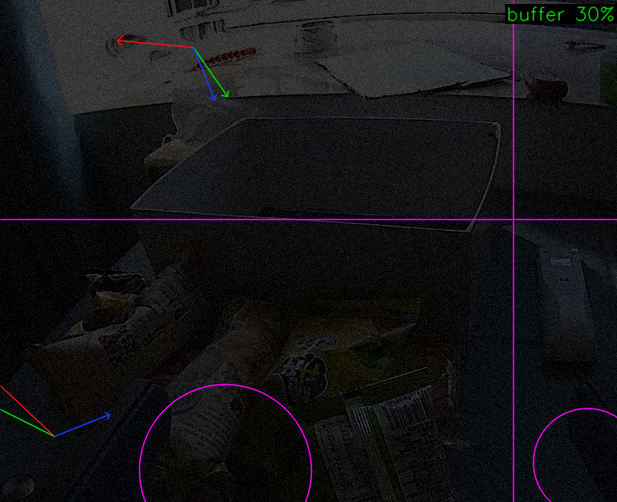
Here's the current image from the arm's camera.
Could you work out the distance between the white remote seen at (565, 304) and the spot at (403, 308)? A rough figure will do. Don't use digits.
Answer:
six inches
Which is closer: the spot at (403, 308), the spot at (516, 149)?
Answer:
the spot at (403, 308)
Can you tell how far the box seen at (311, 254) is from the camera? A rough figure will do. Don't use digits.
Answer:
fourteen inches
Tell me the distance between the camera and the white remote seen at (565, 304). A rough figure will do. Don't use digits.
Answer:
fourteen inches
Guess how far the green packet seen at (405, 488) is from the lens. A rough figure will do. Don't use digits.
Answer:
nine inches
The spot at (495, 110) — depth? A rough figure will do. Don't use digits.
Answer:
twenty inches
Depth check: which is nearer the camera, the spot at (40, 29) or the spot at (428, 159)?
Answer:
the spot at (428, 159)
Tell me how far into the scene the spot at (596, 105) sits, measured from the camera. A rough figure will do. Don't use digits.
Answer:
eighteen inches
